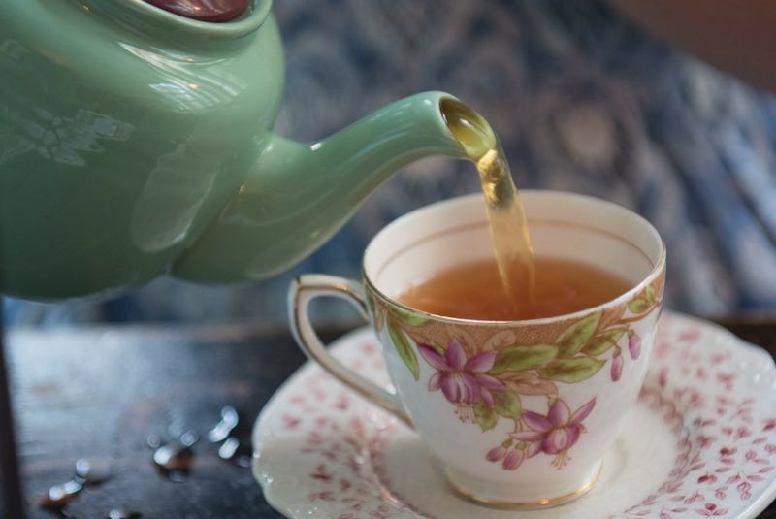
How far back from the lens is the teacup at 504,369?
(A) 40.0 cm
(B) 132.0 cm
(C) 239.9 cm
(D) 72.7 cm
A
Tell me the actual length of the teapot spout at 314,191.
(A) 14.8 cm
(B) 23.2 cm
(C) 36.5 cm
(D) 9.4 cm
D
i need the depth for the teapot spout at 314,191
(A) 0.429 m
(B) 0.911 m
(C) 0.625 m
A
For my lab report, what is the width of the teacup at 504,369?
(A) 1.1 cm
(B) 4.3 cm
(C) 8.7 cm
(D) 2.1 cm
C
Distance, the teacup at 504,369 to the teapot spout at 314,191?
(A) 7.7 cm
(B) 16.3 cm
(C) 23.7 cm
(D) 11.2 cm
A
